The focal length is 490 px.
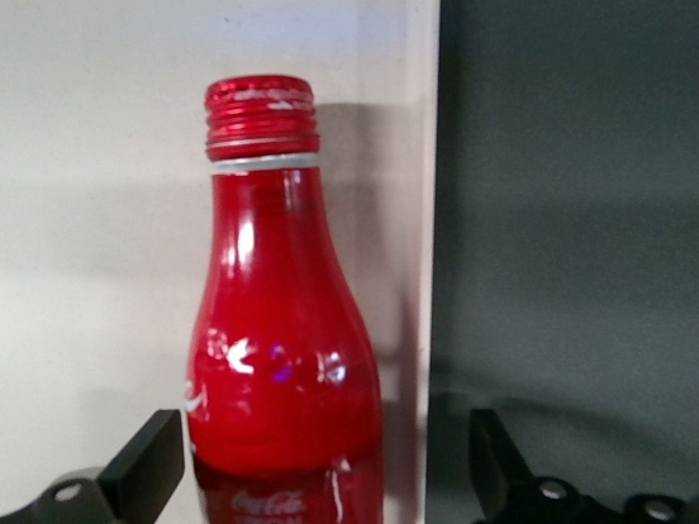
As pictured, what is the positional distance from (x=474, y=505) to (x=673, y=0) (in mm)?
170

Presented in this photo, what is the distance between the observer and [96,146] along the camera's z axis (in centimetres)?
17.1

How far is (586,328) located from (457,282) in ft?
0.141

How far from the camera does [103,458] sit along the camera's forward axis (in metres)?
0.193

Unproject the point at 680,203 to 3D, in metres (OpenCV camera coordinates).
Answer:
(0.099, -0.018, 0.143)

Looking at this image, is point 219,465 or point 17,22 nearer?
point 219,465

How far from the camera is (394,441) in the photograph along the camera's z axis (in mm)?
171

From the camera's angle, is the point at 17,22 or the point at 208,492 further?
the point at 17,22

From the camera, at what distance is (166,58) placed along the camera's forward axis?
0.528 feet

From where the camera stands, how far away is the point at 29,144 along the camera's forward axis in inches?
6.88

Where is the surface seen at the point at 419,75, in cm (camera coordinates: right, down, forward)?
(2.2, -5.7, 14.8)

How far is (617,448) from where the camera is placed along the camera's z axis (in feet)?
0.523

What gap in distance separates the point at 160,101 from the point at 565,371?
0.162 m

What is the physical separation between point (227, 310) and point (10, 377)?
133mm

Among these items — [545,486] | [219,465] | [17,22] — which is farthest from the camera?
[17,22]

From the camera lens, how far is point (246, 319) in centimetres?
11.8

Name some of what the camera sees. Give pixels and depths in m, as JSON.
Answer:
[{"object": "bottle", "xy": [280, 365], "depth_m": 0.116}]

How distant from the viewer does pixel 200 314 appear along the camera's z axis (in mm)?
127
